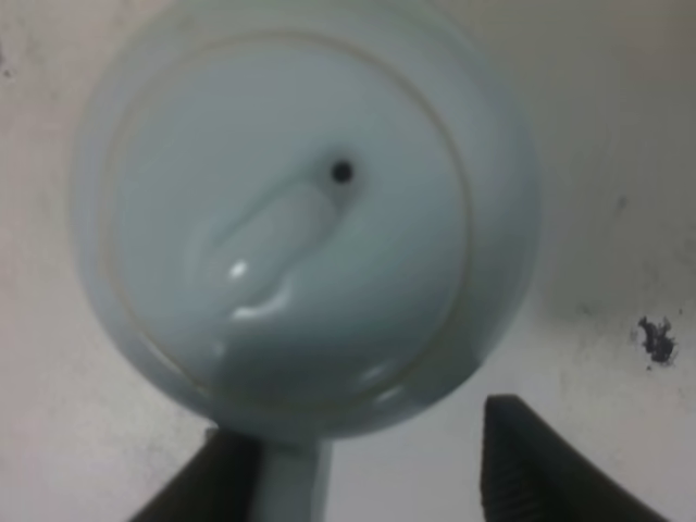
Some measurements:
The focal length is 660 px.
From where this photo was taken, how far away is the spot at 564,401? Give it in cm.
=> Its depth is about 16.5 cm.
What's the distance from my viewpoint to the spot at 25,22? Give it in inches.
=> Estimated at 6.3 in.
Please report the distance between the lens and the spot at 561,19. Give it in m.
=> It's roughly 0.148 m from the lens.
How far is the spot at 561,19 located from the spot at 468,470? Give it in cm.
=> Estimated: 11.1 cm.
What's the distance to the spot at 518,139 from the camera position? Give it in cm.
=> The depth is 15.3 cm.
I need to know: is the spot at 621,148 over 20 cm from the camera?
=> no
